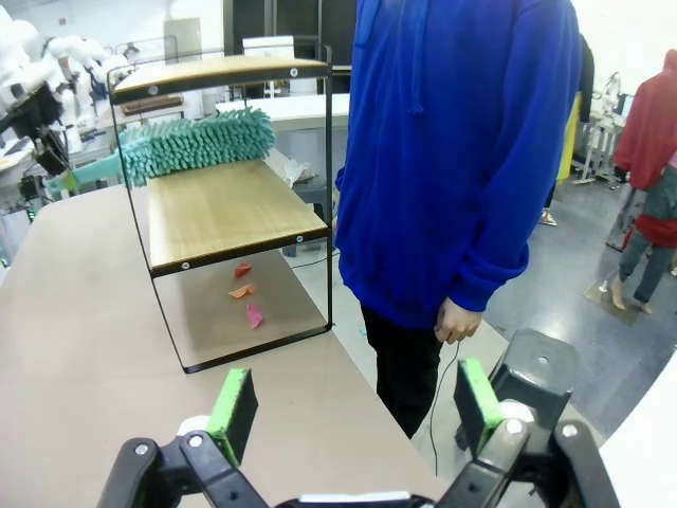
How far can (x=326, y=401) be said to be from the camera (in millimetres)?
421

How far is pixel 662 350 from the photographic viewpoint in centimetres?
148.4

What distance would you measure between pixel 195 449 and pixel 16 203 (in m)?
2.805

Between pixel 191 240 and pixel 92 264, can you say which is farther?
pixel 92 264

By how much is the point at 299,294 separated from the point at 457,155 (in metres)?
0.316

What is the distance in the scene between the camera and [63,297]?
556 mm

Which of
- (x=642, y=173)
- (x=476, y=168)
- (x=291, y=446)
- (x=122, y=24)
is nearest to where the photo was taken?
(x=291, y=446)

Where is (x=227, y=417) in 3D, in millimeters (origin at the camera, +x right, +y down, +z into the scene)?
(-36, 51, 114)

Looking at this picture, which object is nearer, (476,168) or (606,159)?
(476,168)

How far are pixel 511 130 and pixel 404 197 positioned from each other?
193 mm

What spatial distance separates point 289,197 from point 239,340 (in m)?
0.205

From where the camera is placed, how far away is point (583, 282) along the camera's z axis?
205.6 centimetres

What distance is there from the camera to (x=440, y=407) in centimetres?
134.5

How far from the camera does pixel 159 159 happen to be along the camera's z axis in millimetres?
571

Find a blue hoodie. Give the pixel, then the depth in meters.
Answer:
(465, 160), 0.493 meters

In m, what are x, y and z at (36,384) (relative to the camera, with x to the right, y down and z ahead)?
(-0.425, 0.171, 0.394)

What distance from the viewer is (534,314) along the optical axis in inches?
71.56

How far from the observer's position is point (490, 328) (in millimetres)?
1743
